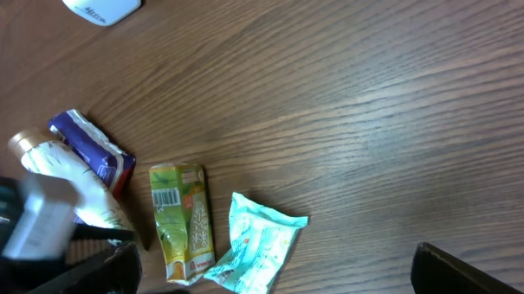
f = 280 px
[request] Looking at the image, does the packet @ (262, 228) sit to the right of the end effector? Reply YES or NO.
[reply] NO
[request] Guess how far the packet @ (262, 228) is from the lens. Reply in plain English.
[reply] 296 millimeters or so.
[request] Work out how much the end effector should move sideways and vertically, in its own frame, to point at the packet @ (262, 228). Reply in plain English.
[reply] Shift 13 millimeters left and 123 millimeters down.
